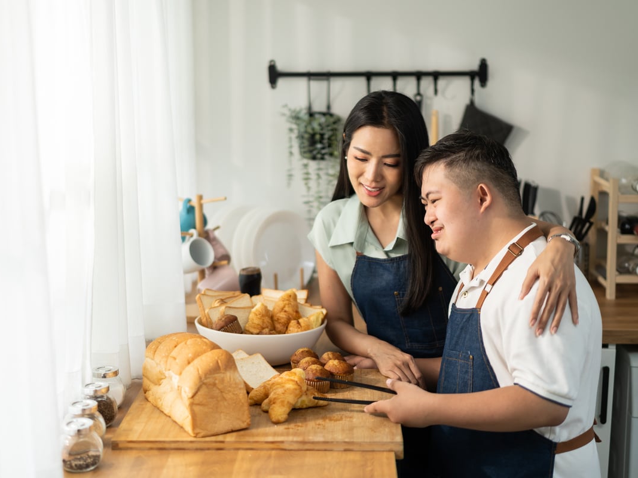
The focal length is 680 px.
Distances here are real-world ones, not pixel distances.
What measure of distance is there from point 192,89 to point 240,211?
583mm

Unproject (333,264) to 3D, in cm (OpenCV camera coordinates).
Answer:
(4, 7, 180)

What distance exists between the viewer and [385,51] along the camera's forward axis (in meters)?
2.92

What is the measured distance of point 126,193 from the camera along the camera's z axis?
156cm

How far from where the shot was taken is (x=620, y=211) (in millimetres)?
2875

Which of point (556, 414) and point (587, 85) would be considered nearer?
point (556, 414)

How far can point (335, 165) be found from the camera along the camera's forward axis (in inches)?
118

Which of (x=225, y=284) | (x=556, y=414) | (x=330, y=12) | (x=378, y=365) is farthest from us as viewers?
(x=330, y=12)

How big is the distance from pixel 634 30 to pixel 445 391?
2143 millimetres

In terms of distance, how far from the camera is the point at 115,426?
1.35 meters

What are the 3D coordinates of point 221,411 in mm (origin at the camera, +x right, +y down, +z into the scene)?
(-178, 315, 1244)

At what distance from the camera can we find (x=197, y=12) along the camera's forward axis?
115 inches

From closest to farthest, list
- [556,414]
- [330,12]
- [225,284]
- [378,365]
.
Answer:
1. [556,414]
2. [378,365]
3. [225,284]
4. [330,12]

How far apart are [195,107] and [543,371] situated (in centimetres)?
224

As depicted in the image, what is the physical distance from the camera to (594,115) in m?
2.91

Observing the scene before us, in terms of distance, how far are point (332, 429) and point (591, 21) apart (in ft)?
7.60

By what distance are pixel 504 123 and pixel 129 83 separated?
5.96 feet

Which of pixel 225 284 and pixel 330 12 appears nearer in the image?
pixel 225 284

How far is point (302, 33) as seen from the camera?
2921 mm

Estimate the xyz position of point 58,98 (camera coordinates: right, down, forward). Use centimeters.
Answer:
(-49, -27, 128)

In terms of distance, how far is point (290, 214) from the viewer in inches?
108

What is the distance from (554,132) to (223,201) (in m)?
1.47
